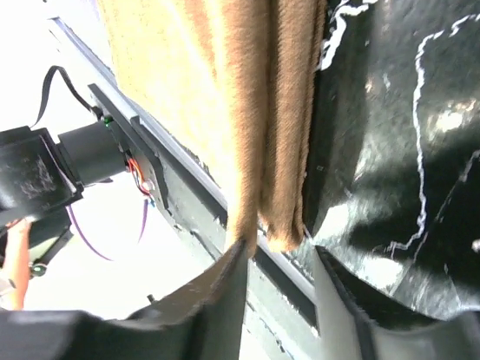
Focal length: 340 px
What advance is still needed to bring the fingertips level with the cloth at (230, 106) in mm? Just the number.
29
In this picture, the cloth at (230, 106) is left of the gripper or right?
left
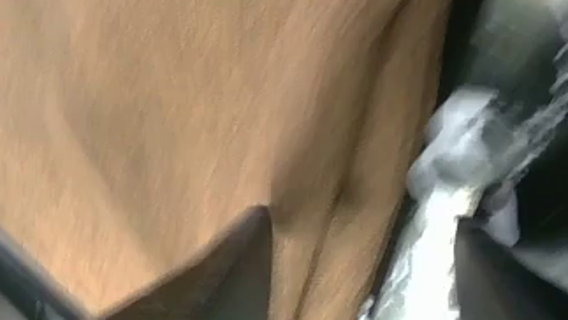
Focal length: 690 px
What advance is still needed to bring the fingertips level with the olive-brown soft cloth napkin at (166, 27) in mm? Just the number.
49
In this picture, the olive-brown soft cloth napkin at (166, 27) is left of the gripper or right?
left
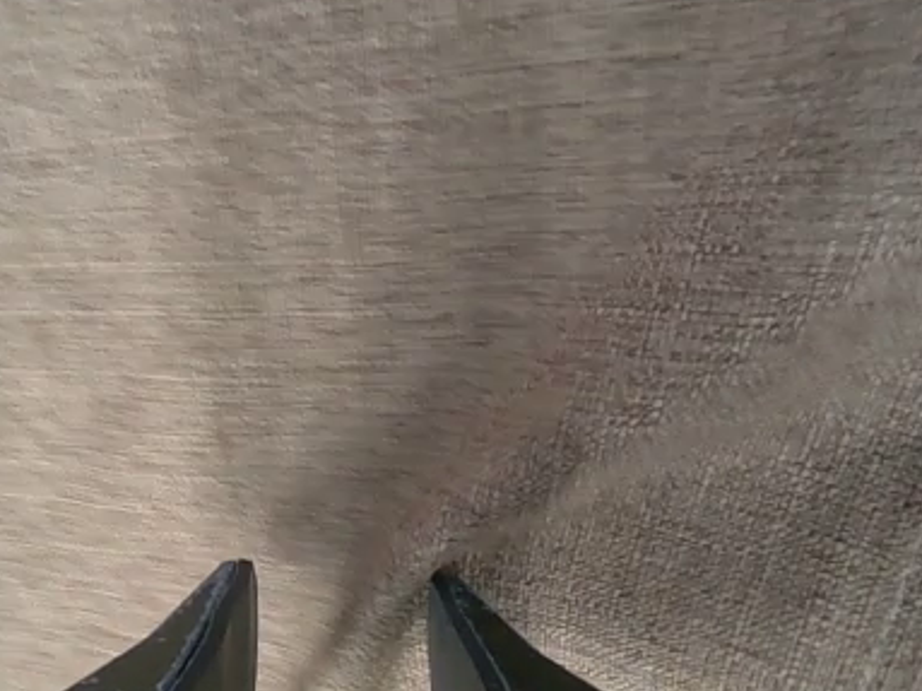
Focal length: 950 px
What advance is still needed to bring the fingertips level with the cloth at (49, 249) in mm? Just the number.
42
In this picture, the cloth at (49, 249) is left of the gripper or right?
left
